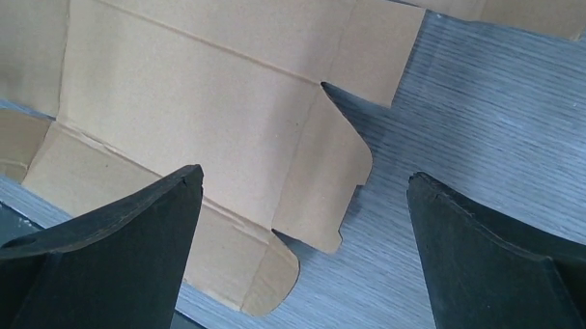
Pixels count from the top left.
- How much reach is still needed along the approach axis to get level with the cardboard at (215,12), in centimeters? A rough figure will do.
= 10
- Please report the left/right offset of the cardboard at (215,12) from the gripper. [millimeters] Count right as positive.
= -49
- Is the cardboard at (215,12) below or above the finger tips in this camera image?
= above
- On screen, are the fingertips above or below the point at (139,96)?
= below
